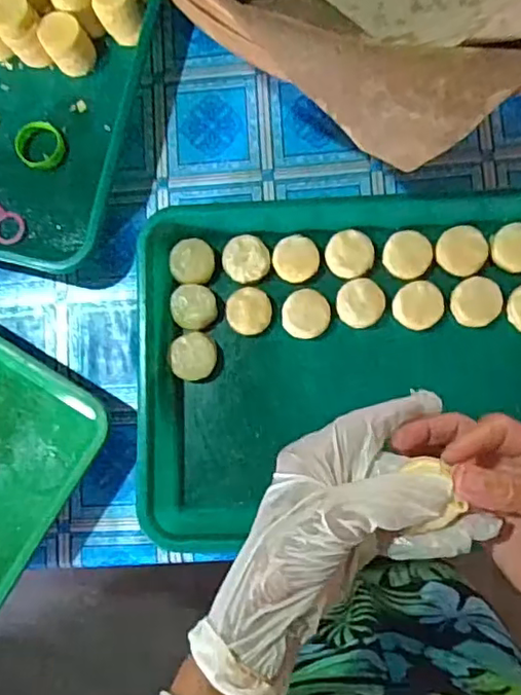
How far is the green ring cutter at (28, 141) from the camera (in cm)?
56.4
